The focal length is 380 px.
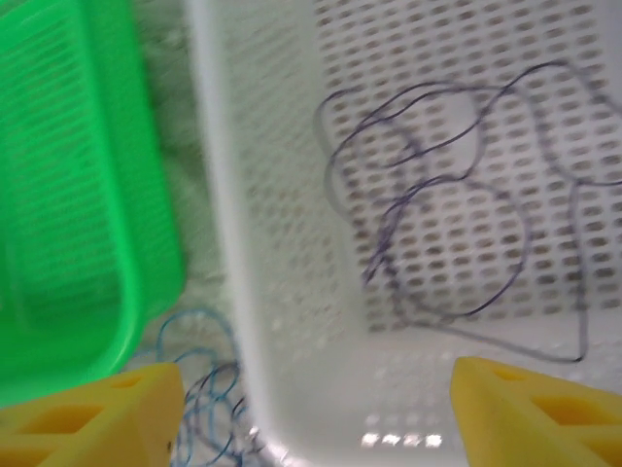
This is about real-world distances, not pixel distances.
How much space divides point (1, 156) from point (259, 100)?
0.325 metres

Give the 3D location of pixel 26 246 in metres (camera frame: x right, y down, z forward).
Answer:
(-0.281, 0.012, 0.369)

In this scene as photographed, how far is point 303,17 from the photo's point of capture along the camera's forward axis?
28.0 centimetres

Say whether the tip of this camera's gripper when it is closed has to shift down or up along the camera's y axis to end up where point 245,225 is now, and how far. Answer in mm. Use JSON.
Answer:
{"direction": "up", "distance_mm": 40}

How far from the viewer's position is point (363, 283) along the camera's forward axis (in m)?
0.270

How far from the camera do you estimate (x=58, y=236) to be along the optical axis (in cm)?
35.7

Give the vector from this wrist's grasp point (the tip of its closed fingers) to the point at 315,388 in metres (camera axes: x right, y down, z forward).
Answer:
(0.001, 0.052, 0.120)

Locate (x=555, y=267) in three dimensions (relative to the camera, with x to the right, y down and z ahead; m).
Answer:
(0.152, 0.021, 0.236)

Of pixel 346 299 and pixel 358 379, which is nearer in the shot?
pixel 358 379

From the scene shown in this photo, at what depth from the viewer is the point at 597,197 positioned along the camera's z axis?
8.98 inches

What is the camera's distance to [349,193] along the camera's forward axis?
10.78 inches

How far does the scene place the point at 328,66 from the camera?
28.0cm

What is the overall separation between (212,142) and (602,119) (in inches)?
9.06

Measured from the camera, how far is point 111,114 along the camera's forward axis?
0.236 meters

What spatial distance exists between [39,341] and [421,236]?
0.347 metres

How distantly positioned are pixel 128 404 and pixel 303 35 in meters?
0.275

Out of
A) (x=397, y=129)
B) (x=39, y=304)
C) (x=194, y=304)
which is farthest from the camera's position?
(x=39, y=304)

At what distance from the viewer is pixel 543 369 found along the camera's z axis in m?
0.242

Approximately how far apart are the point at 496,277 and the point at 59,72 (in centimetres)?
41.9

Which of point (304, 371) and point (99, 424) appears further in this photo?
point (304, 371)

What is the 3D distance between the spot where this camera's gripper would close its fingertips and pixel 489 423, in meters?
0.039

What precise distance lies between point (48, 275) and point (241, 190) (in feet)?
0.924

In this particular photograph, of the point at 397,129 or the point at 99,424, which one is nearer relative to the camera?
the point at 99,424

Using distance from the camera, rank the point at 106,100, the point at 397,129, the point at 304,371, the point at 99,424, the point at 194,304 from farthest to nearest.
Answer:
the point at 194,304 → the point at 397,129 → the point at 106,100 → the point at 304,371 → the point at 99,424

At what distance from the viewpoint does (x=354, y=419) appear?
0.197 meters

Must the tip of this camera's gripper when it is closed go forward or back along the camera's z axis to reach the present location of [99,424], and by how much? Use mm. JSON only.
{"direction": "back", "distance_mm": 30}

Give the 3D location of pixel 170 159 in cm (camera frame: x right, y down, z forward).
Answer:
(-12.2, -6.5, 32.7)
